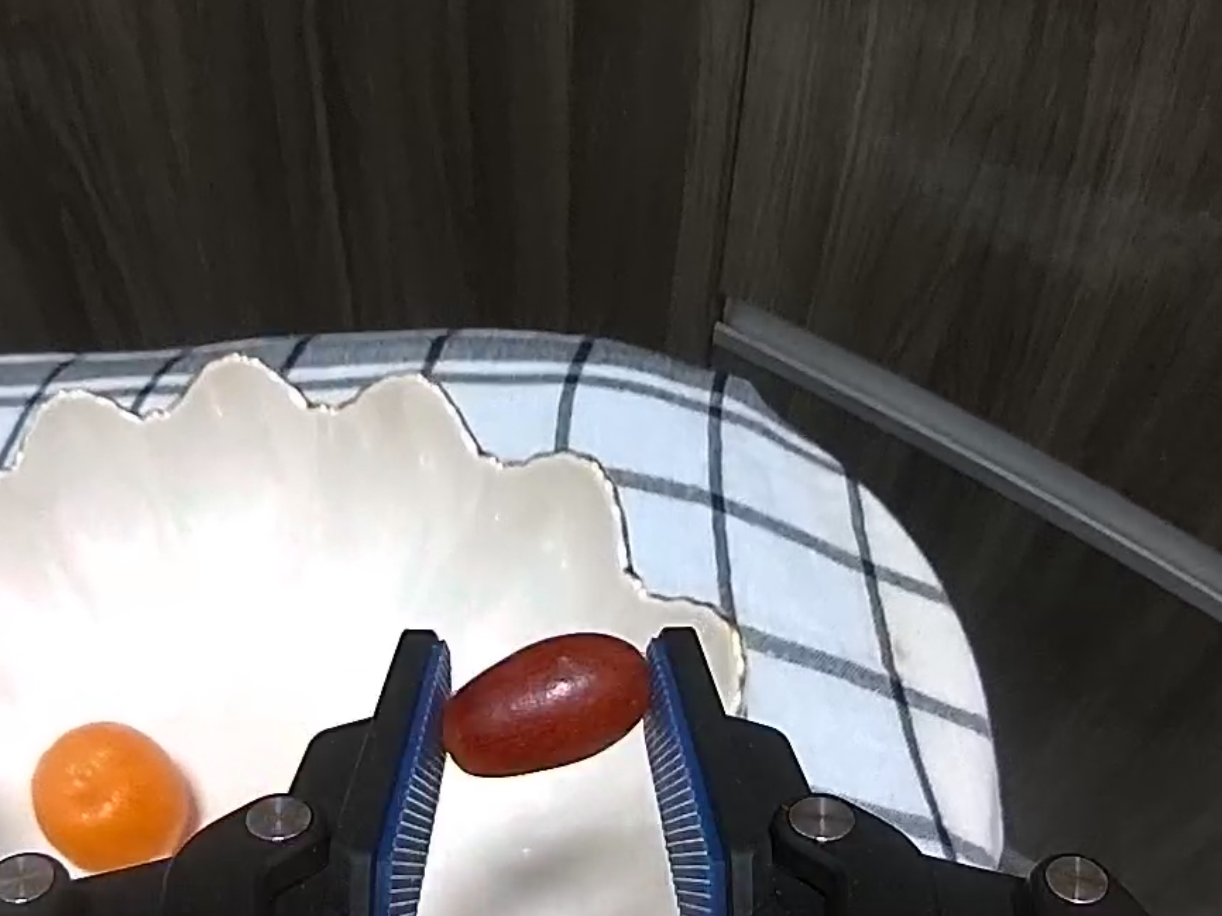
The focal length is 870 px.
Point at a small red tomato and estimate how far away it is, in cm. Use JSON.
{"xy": [560, 697], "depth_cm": 10.8}
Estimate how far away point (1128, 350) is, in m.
0.347
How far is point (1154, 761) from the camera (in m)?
0.429
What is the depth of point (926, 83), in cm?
35.7
